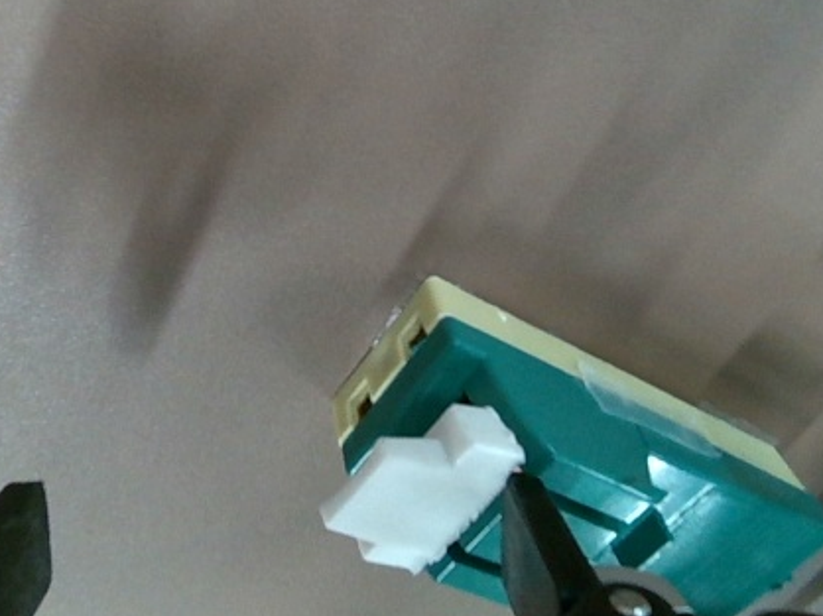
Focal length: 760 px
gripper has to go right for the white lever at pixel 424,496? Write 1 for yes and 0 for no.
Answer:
1
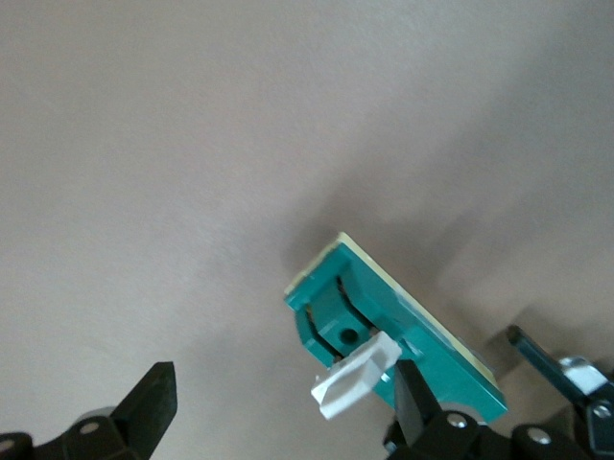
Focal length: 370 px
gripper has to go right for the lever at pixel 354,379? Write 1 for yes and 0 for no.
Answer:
1
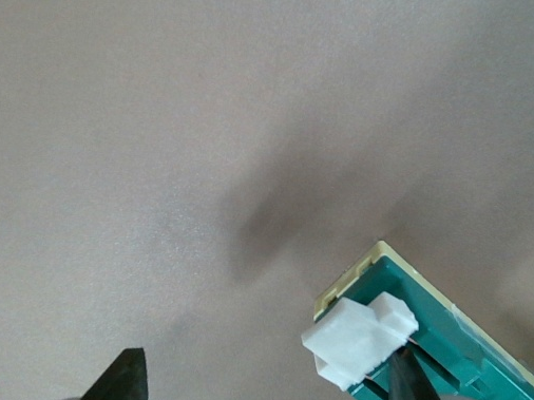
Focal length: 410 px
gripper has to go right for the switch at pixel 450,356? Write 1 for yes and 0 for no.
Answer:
1
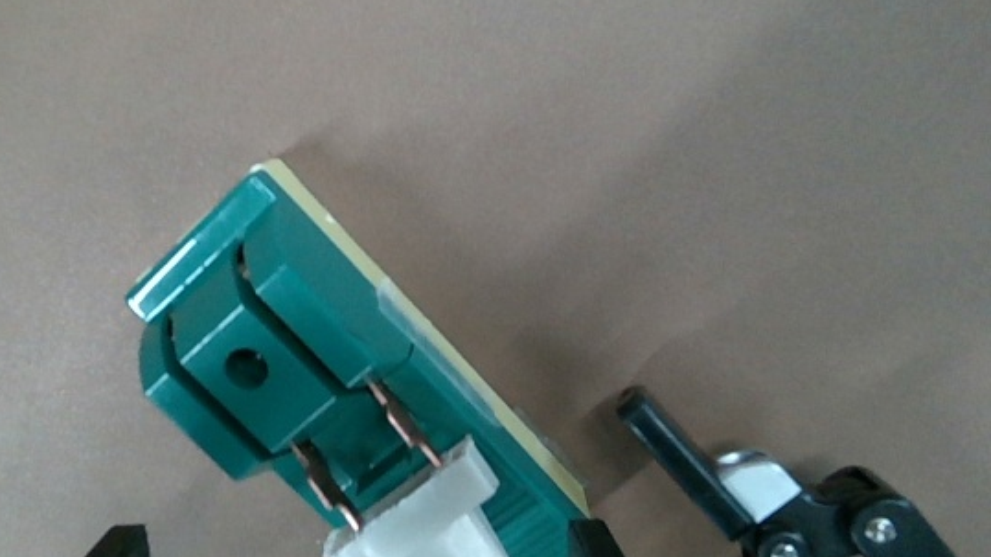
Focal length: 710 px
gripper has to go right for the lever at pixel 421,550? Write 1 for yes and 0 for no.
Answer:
1
